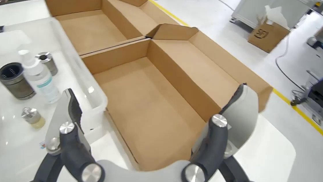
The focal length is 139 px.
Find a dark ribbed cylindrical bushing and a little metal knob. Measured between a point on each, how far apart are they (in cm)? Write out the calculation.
Dark ribbed cylindrical bushing: pixel (16, 80), depth ~ 25.9 cm
Little metal knob: pixel (33, 115), depth ~ 24.7 cm
Difference across the image ~ 7.9 cm
Depth difference = 25.9 - 24.7 = 1.2 cm
Total distance = sqrt(difference across the image**2 + depth difference**2) = sqrt(7.9**2 + 1.2**2) = 8.0 cm
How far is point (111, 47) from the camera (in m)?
0.366
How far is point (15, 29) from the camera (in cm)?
30.7
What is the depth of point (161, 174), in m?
0.058
